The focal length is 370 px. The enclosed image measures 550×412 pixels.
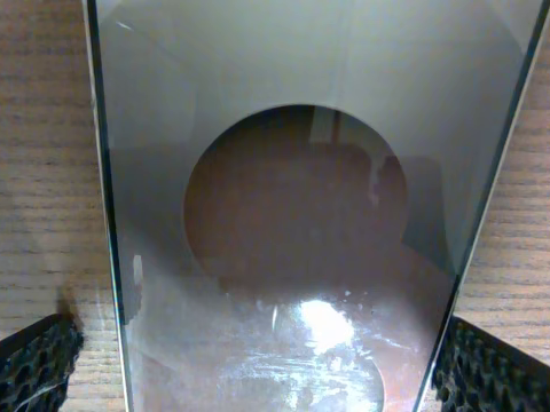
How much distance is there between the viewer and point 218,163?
0.076m

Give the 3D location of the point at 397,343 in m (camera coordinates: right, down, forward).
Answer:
(0.031, 0.035, 0.096)

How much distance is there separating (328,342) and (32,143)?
0.271ft

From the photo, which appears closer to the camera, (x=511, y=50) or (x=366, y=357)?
(x=511, y=50)

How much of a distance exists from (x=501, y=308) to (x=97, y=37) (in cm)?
11.7

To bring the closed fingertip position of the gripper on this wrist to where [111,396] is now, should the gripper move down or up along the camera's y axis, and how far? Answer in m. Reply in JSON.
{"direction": "down", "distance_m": 0.022}

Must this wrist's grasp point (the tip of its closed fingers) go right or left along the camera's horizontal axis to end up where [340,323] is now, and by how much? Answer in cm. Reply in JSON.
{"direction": "right", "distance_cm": 2.2}

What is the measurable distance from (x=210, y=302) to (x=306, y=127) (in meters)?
0.046

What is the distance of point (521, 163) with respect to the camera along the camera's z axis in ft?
0.287

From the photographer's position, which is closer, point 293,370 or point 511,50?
point 511,50

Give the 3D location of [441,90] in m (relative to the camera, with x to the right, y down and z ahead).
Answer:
(0.033, -0.023, 0.075)

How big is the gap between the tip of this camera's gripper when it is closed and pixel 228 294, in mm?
16

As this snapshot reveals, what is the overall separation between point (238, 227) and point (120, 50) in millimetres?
42

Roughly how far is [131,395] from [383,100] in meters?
0.096

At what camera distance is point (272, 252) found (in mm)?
84

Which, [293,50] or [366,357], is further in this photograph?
[366,357]

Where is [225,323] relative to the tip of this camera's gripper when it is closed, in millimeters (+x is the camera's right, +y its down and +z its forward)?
(-6, -5, -5)

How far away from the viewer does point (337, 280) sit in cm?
8.8

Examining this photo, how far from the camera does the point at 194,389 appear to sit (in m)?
0.097

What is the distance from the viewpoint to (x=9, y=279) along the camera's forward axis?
89mm

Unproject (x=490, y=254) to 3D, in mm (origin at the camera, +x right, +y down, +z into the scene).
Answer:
(54, 12, 96)

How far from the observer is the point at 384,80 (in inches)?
2.88

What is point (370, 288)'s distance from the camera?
8.9 centimetres

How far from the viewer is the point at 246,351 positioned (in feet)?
0.305

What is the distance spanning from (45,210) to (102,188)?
0.017 meters
